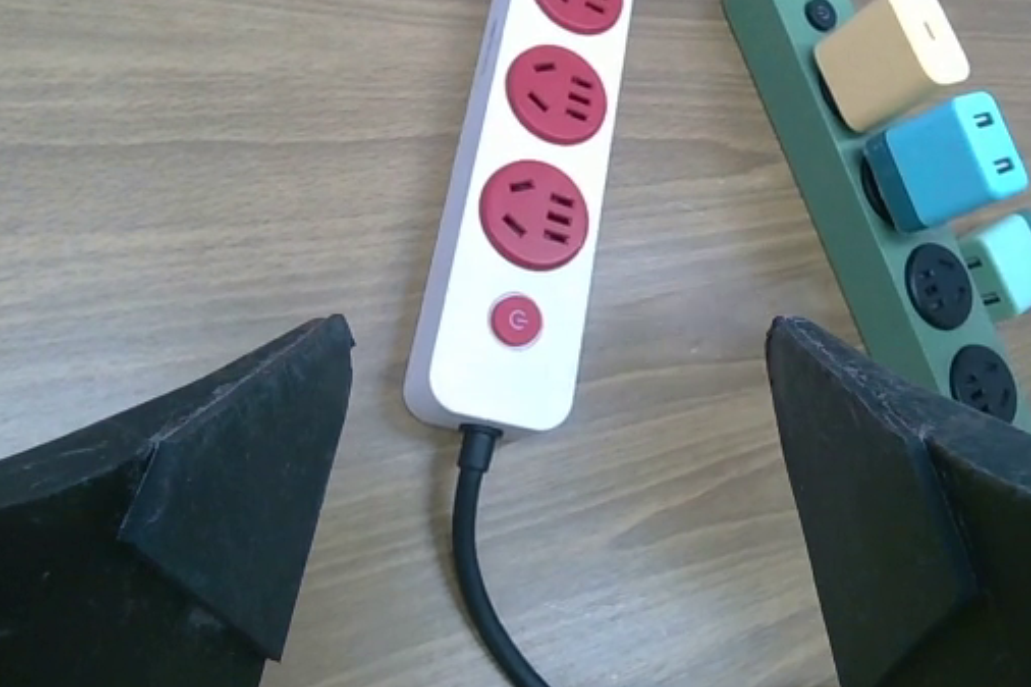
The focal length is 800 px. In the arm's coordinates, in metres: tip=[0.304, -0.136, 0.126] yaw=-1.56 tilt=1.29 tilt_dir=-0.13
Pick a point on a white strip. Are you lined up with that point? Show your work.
White strip: at (524, 151)
Where the gripper would land, going straight down: (438, 405)
Error right in the picture ~ 0.022 m
Error up in the picture ~ 0.082 m
Picture right, in the arm's axes = (cos(yaw), sin(yaw)) = (cos(-1.56), sin(-1.56)) = (0.011, -1.000)
Picture up, in the arm's axes = (-sin(yaw), cos(yaw)) = (1.000, 0.011)
Move = error right * picture right + error up * picture up = 0.022 * (0.011, -1.000) + 0.082 * (1.000, 0.011) = (0.082, -0.021) m
New position = tip + move = (0.304, -0.136) + (0.082, -0.021) = (0.386, -0.157) m
Distance to move = sqrt(0.082**2 + (-0.021)**2) = 0.085 m
Lined up (within 0.02 m)? 0.085 >= 0.02, so no
